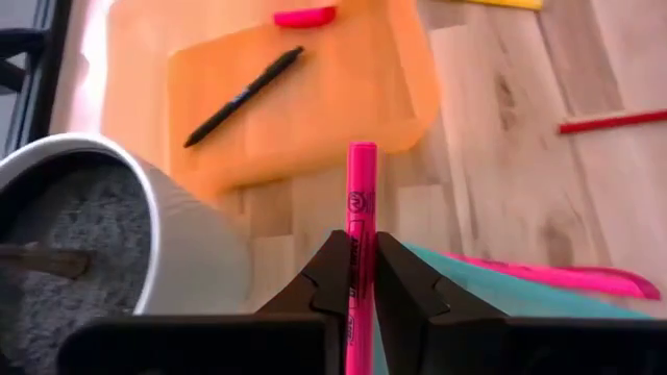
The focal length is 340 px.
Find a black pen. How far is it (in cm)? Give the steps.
Location: (244, 96)
Edge pixels: (183, 145), (302, 47)
Size in the image = √((302 − 183)² + (145 − 47)²) = 154 px
Actual size ≈ 14.4 cm
Depth = focal length × actual size ÷ size in the image = 340 × 14.4 ÷ 154 = 31.8 cm
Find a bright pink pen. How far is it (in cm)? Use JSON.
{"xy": [360, 225], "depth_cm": 9.8}
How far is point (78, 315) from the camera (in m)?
0.170
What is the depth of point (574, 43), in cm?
26.9
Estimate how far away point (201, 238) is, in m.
0.193
